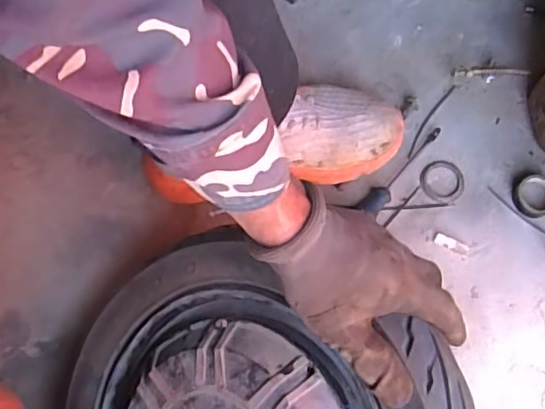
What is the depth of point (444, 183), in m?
0.67
